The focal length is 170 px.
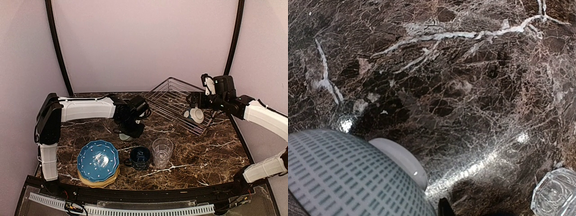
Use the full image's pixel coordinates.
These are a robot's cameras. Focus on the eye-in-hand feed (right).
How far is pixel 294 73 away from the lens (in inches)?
5.25

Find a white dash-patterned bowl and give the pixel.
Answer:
(342, 184)

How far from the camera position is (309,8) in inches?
5.10

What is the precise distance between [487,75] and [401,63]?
0.075 meters

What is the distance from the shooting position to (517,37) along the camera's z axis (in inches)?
5.83

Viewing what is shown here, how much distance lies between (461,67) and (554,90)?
0.350ft

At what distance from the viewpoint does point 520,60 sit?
5.89 inches

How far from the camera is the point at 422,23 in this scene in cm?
14.1

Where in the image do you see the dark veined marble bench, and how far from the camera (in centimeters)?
(469,92), 14.8 centimeters

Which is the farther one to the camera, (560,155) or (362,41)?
(560,155)

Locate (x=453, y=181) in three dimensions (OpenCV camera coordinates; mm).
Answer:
(20, 68, 152)

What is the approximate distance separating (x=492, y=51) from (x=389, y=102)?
0.336 ft

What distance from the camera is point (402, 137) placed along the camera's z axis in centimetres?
14.6

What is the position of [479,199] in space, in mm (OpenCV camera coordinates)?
(49, 92, 156)

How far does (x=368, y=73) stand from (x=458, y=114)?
0.084 metres

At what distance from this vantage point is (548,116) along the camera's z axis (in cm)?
15.6

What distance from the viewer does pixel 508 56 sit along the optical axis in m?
0.149
